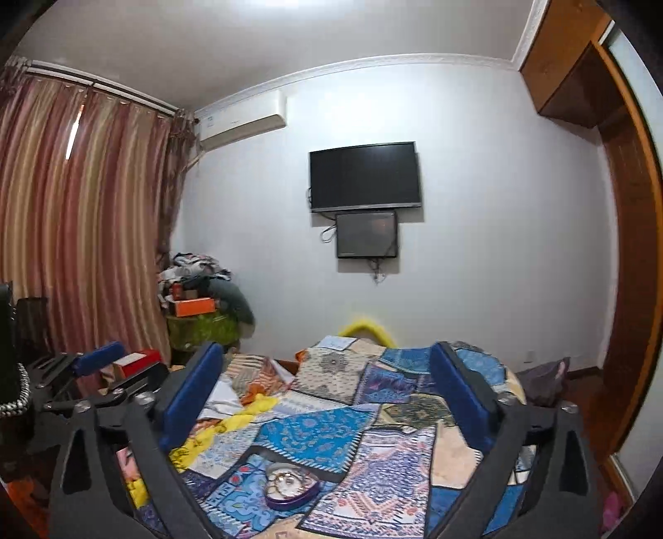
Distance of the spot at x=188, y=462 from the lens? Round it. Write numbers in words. forty-two centimetres
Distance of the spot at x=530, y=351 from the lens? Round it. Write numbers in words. one hundred thirty-two centimetres
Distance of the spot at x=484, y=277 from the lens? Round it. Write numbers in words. one hundred forty-two centimetres
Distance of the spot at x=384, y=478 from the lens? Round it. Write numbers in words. thirty-one centimetres
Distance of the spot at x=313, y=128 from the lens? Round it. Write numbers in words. one hundred seventy centimetres
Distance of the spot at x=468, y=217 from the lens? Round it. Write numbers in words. one hundred forty-three centimetres
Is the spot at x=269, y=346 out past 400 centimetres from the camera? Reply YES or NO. NO
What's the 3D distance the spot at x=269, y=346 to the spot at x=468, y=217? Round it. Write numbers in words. one hundred seventy-three centimetres
